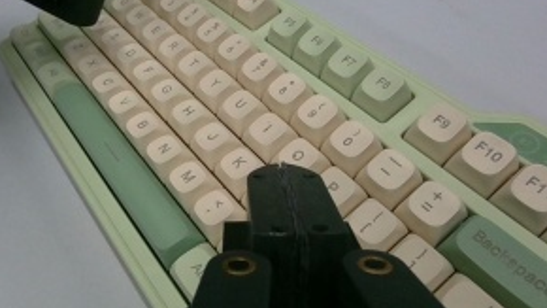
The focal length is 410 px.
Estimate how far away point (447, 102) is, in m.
0.165
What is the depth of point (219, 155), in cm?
17.0
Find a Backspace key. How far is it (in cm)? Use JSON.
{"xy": [512, 267], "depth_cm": 12.2}
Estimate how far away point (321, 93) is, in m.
0.178
